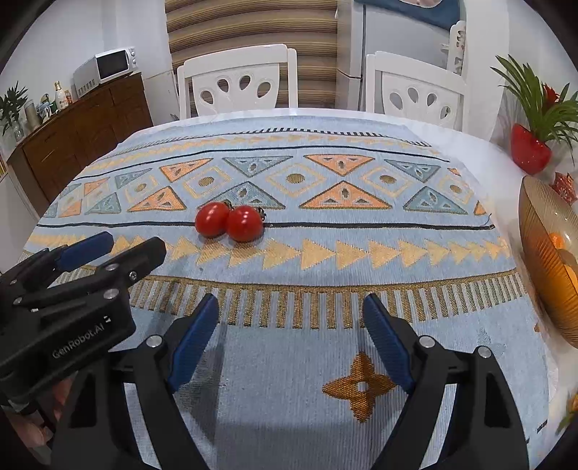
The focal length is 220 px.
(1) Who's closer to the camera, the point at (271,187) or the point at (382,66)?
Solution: the point at (271,187)
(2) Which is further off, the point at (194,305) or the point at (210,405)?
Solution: the point at (194,305)
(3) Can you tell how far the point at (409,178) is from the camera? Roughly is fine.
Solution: about 0.22 m
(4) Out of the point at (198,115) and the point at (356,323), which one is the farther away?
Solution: the point at (198,115)
